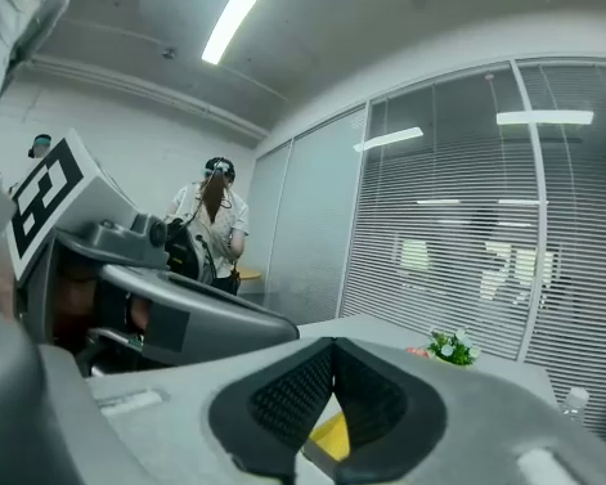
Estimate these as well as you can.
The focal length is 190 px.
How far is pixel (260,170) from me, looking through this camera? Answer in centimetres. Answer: Around 286.2 centimetres.
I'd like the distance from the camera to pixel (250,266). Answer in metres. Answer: Around 2.634 metres.
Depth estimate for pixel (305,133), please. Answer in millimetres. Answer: Around 2048 millimetres.
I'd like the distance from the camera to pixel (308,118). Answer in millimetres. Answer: Around 2058 millimetres.
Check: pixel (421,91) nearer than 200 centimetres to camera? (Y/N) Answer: Y.
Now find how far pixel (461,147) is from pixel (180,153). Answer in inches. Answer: Around 132.9 inches.
